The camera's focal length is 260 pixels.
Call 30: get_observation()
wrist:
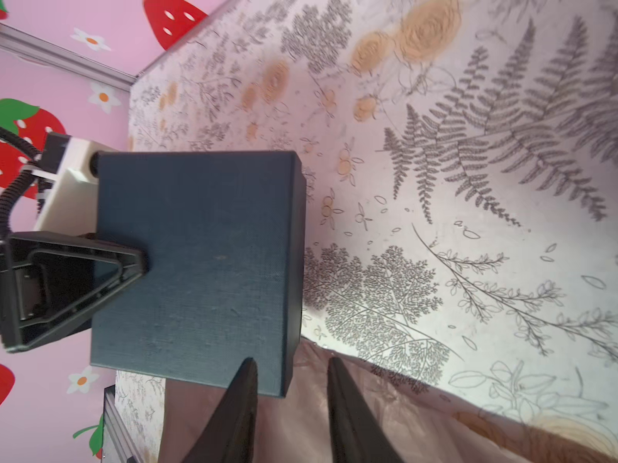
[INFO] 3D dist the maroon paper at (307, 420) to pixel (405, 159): 223 mm.
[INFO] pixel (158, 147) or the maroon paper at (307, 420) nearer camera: The maroon paper at (307, 420).
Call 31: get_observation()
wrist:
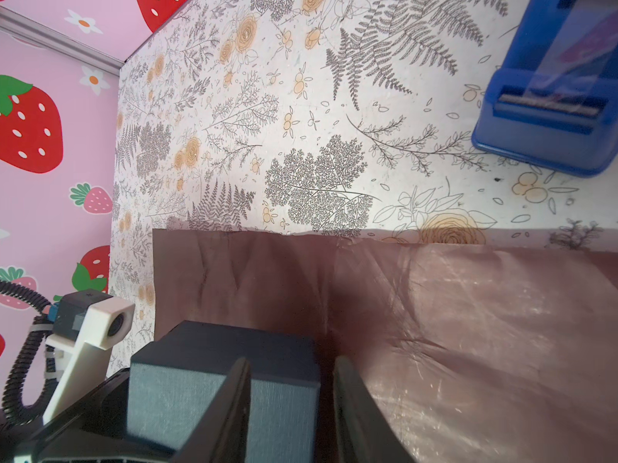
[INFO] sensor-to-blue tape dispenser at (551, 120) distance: 112 mm.
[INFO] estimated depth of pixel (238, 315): 318 mm.
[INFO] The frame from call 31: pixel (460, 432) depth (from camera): 181 mm.
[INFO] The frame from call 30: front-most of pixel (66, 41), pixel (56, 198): Pixel (56, 198).
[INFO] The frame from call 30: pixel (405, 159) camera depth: 185 mm.
